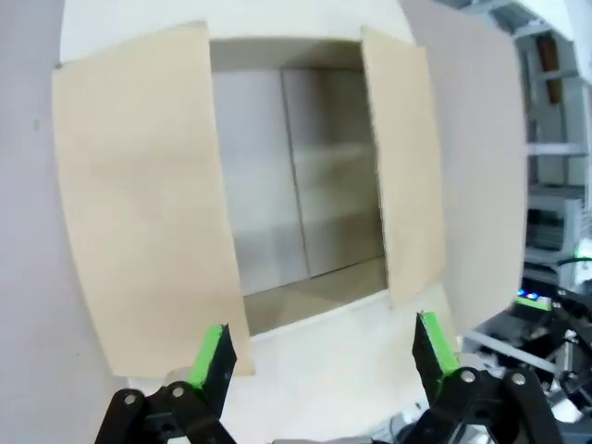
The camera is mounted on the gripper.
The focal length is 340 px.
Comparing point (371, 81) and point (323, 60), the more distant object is point (323, 60).
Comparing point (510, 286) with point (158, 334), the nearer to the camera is point (158, 334).
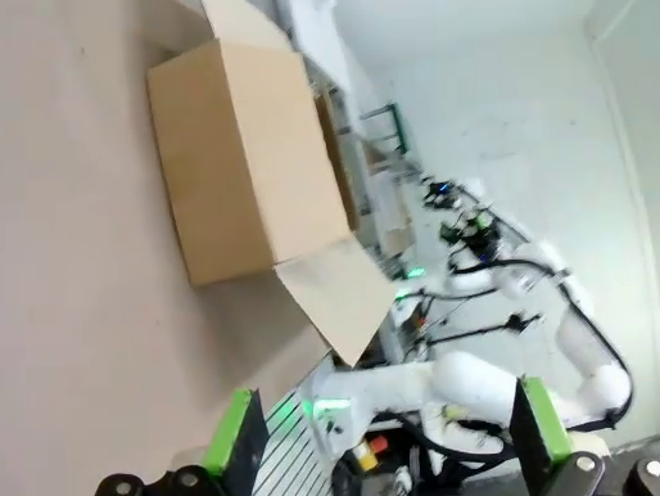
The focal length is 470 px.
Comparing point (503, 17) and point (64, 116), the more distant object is point (503, 17).
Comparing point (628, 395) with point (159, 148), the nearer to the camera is point (159, 148).
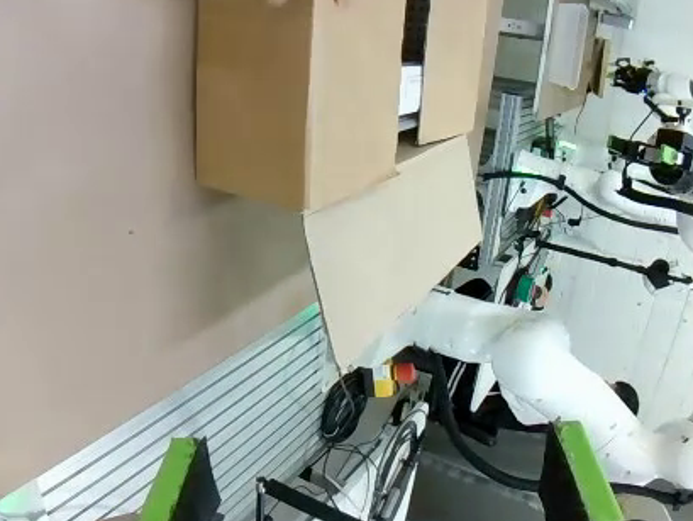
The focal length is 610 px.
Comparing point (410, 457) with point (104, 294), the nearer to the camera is point (104, 294).
